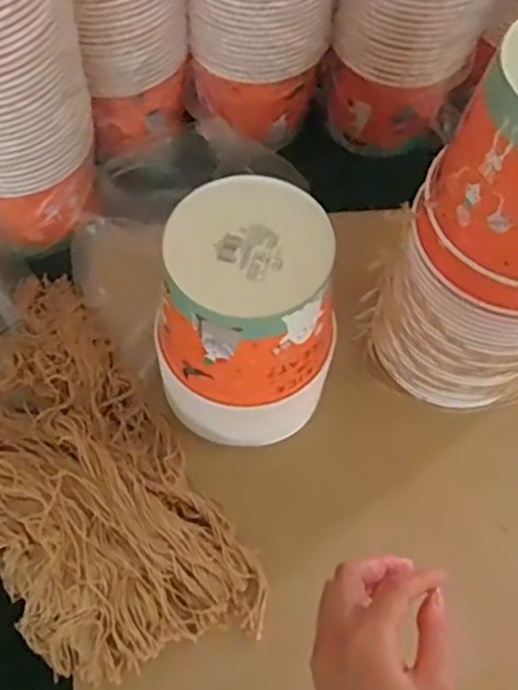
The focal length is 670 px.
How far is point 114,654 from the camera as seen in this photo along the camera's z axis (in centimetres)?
57.5

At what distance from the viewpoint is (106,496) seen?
58.9 centimetres

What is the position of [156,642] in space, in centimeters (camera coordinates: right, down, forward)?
(-8.9, 25.7, 58.3)

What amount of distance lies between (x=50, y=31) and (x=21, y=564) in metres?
0.45

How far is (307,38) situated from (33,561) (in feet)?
1.90

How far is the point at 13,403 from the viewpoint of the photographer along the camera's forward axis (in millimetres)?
655

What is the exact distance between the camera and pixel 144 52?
685mm

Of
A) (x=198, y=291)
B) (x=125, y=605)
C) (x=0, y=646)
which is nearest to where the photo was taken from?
(x=198, y=291)

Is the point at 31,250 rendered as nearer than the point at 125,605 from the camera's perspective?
No

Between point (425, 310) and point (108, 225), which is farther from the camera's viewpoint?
point (108, 225)

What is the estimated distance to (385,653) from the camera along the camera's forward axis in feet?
1.20

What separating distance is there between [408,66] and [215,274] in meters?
0.39

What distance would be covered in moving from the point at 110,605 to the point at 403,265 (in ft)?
1.27

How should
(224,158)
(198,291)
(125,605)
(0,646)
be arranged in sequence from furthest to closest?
(224,158)
(0,646)
(125,605)
(198,291)

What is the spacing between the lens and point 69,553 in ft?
1.85

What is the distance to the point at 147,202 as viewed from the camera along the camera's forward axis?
825mm

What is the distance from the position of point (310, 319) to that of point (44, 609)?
0.33 m

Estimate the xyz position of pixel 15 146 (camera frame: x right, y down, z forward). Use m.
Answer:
(-0.230, -0.187, 0.613)

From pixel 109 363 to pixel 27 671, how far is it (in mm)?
315

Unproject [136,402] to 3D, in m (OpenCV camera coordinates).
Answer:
(-0.125, 0.058, 0.675)

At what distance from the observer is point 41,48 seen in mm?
541

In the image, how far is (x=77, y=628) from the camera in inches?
22.43

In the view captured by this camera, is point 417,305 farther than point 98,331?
No
